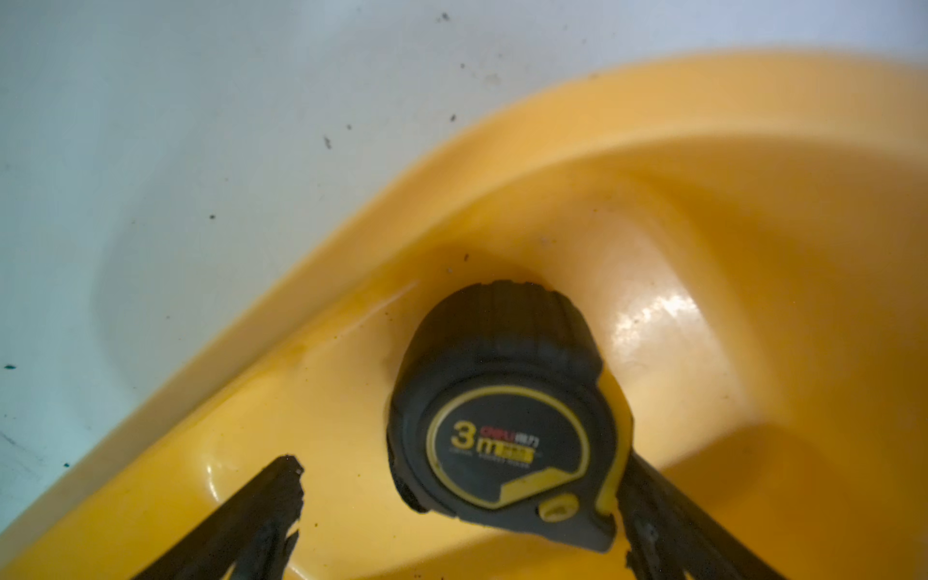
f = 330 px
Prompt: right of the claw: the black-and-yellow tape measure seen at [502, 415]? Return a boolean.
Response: True

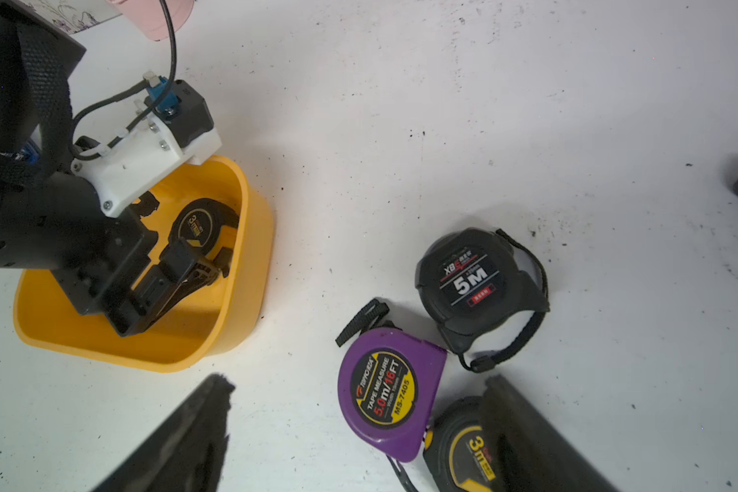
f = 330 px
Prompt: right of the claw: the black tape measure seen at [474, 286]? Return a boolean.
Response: True

